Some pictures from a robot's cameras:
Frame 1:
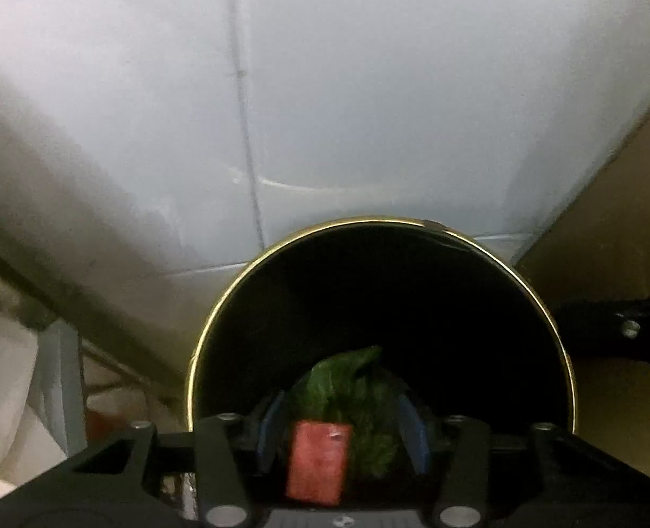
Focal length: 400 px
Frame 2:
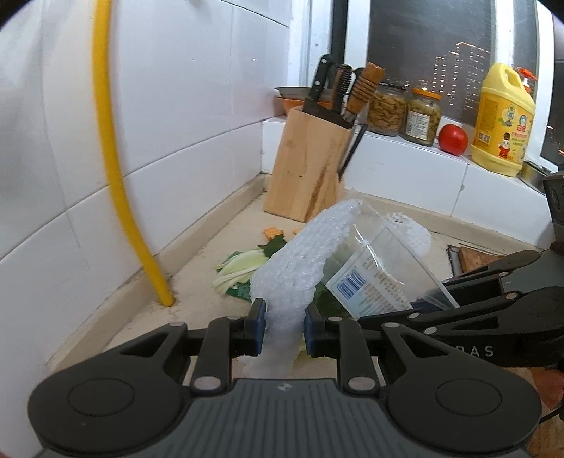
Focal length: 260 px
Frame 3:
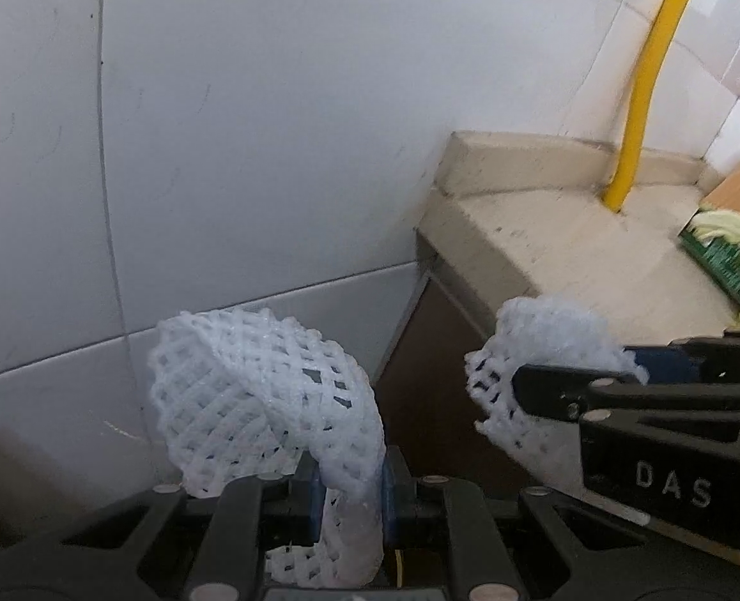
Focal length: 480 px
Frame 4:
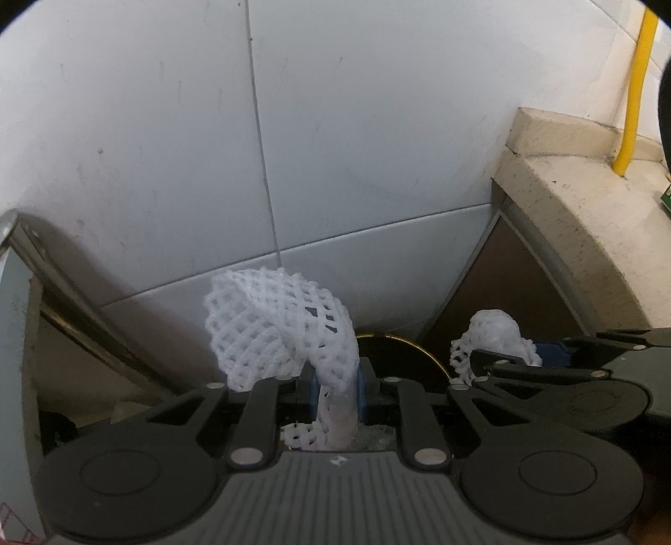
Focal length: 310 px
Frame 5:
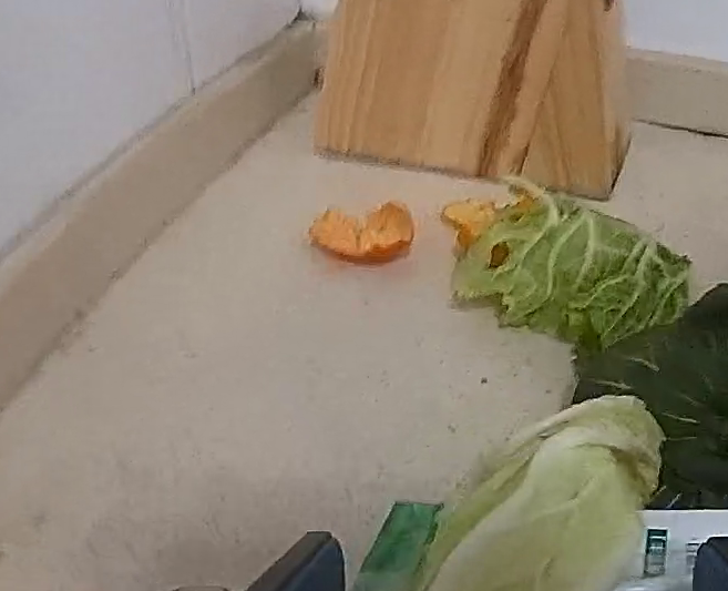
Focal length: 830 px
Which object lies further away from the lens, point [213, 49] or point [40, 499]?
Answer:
point [213, 49]
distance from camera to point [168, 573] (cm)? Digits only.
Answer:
22.7
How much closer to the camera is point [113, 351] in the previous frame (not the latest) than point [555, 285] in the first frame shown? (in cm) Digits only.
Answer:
6.5
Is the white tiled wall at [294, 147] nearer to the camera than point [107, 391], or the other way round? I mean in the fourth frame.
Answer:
white tiled wall at [294, 147]
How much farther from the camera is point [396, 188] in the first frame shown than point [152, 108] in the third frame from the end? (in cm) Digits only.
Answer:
5.0
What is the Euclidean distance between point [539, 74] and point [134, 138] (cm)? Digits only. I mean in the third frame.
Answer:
24.6
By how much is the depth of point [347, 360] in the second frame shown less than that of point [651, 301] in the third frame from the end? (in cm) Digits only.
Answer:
21.7
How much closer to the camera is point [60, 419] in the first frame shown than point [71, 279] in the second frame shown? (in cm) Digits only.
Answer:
3.0
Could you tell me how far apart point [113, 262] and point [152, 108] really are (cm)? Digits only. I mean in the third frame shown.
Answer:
8.2
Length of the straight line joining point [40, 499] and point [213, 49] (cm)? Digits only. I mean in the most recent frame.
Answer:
25.3
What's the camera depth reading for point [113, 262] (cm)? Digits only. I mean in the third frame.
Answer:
21.1
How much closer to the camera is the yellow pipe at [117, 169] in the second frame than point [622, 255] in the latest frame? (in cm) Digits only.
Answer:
6.7
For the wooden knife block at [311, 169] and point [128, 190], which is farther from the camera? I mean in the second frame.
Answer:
wooden knife block at [311, 169]
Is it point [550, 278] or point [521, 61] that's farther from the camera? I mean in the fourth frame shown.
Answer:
point [550, 278]
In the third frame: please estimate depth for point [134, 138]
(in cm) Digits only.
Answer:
17.4
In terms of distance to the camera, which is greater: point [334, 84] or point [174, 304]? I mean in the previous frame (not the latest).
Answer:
point [174, 304]
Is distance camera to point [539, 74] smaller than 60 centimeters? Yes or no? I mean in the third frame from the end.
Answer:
yes
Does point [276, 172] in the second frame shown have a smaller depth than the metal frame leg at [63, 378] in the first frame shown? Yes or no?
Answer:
no
